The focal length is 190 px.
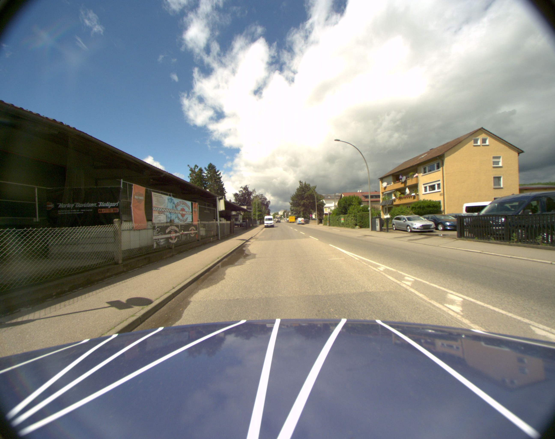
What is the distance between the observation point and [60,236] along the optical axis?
6694 mm

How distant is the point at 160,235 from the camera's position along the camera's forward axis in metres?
7.41

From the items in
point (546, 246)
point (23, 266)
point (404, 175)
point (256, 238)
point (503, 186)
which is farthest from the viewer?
point (404, 175)

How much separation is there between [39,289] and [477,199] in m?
37.7

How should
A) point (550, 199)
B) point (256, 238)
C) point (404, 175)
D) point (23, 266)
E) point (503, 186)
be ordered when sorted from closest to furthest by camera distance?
point (23, 266) → point (550, 199) → point (256, 238) → point (503, 186) → point (404, 175)

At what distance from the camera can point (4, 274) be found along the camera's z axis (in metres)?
5.45

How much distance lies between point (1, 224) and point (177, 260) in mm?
4850

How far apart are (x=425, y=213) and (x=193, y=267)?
2902 centimetres

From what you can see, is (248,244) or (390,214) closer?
(248,244)

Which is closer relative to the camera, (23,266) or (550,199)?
(23,266)

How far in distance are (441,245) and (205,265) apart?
1209 centimetres

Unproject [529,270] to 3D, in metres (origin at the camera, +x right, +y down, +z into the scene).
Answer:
(7.49, 1.45, 5.81)

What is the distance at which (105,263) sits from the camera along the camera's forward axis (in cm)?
681

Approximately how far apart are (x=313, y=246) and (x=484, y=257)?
23.9 feet

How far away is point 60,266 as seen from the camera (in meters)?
6.40

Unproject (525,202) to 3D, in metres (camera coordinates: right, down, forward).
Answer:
(12.65, -0.99, 9.98)

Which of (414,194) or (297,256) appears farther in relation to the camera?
(414,194)

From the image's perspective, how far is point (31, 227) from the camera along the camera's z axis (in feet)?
21.2

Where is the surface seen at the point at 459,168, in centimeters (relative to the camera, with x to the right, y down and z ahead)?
(2327, -678, 2509)

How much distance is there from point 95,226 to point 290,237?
1392 cm

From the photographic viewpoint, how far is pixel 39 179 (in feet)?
27.2

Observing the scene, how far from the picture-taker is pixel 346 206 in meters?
28.2

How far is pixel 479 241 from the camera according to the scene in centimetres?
1019
